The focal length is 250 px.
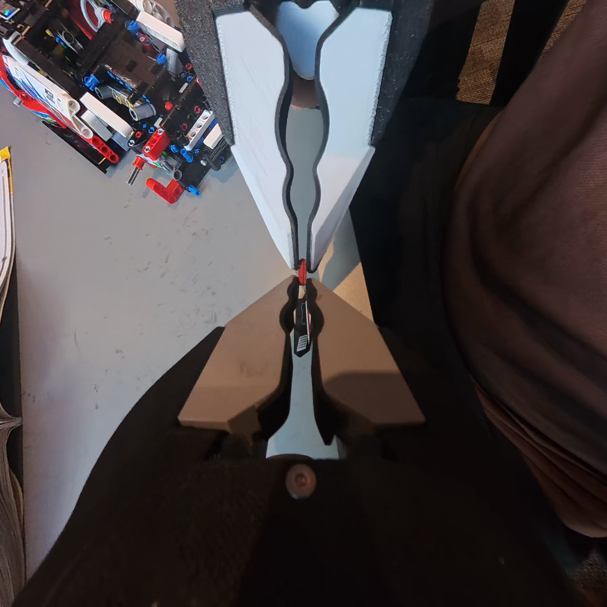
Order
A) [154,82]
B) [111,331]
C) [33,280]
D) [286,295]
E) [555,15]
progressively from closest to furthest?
1. [286,295]
2. [154,82]
3. [111,331]
4. [33,280]
5. [555,15]

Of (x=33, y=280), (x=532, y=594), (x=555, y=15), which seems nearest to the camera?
(x=532, y=594)

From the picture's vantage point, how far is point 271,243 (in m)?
0.187

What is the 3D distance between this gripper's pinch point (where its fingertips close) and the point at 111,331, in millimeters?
162

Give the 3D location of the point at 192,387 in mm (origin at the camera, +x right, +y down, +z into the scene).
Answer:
(-32, 24, 73)

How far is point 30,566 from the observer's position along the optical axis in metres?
0.179

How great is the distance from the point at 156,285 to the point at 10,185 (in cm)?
20.2

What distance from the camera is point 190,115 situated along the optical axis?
186mm

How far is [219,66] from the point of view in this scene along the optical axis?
10.0 centimetres

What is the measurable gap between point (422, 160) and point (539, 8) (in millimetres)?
201

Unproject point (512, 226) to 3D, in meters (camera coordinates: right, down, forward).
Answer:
(0.129, -0.048, 0.157)

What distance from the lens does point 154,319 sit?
0.194 m

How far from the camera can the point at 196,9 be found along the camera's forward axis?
93mm

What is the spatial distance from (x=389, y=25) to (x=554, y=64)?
5.80 inches

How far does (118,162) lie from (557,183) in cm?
31.8

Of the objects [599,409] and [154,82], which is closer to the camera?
[599,409]

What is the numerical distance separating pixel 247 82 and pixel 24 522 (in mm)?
319

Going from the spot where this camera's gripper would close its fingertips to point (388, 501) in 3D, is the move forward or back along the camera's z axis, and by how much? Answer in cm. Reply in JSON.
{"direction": "back", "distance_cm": 10.5}

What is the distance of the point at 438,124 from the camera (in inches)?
10.40

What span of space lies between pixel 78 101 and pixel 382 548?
11.64 inches

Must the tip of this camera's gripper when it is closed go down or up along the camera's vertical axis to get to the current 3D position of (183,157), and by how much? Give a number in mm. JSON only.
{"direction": "up", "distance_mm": 96}

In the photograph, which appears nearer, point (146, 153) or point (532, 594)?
point (532, 594)

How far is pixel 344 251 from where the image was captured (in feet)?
0.577

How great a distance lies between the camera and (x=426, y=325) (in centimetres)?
23.8

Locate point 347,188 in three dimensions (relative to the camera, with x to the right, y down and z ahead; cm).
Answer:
(2.0, -5.2, 11.6)

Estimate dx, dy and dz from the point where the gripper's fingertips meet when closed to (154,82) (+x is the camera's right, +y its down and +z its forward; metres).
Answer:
(-0.101, -0.135, 0.020)
